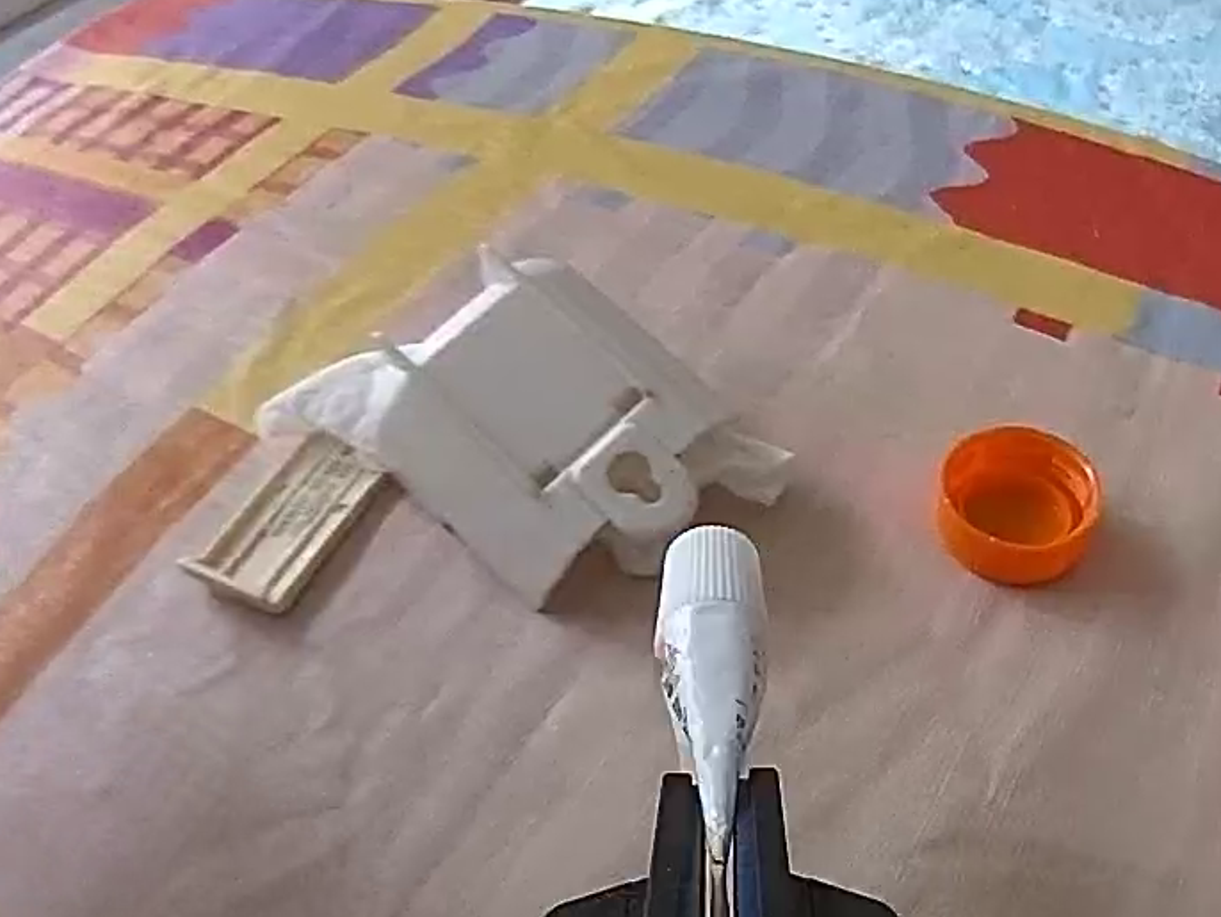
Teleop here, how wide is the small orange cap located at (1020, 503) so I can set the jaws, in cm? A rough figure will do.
The real-world width of the small orange cap located at (1020, 503) is close to 3 centimeters.
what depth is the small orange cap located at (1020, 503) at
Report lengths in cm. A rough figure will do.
The z-distance from the camera to the small orange cap located at (1020, 503) is 20 centimeters.
